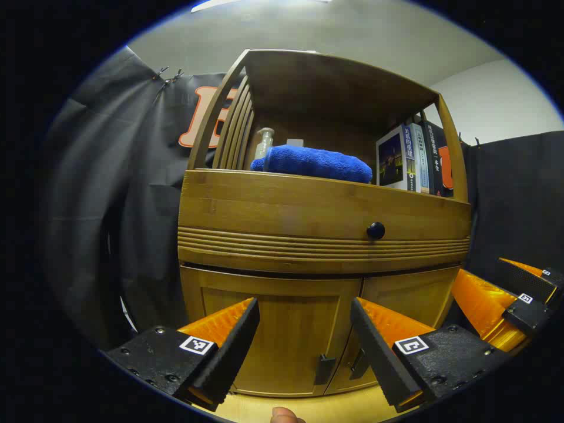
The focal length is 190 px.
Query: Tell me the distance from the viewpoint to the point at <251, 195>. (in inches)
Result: 9.6 in.
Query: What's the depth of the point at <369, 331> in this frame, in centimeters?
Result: I'd estimate 8.4 cm.
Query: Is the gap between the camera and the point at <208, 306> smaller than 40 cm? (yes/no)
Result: yes
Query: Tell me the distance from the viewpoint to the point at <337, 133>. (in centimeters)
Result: Close to 64.0 cm.
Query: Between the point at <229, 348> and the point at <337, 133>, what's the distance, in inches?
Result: approx 29.4 in
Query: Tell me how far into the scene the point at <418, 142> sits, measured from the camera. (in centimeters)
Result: Depth: 38.5 cm.
